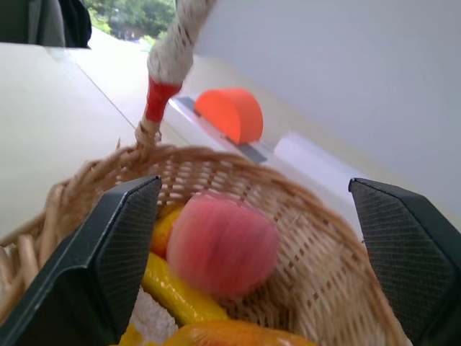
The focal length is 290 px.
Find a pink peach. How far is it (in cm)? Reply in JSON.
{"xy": [224, 245], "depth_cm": 17.3}
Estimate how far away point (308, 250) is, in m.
0.218
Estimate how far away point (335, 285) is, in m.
0.194
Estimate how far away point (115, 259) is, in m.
0.065
